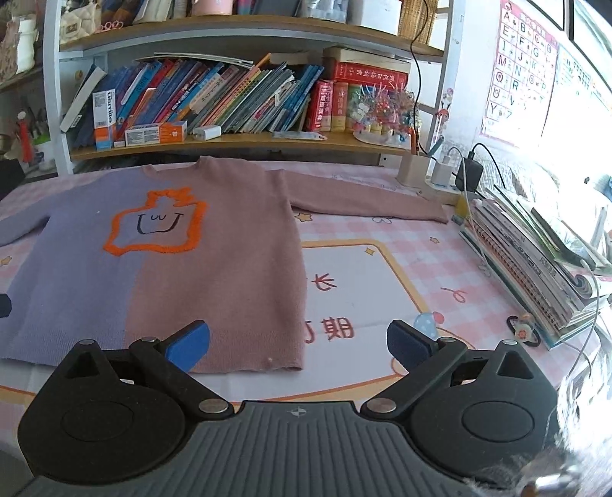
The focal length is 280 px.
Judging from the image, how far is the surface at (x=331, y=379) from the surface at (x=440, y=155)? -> 51.6 centimeters
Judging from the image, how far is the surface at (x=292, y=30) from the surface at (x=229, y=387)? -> 72.1 centimeters
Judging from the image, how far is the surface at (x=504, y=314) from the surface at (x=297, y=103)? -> 62.1 centimeters
